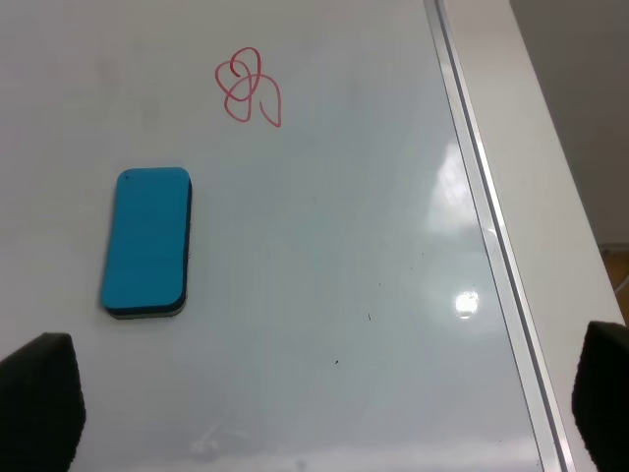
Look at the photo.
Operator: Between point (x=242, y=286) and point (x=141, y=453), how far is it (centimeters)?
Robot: 11.7 centimeters
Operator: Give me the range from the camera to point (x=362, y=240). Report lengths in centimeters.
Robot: 41.5 centimeters
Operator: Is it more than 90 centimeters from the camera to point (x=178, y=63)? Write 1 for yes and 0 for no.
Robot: 0
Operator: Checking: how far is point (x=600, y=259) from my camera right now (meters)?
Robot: 0.413 meters
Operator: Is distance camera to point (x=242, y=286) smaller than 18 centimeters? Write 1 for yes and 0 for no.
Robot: 0
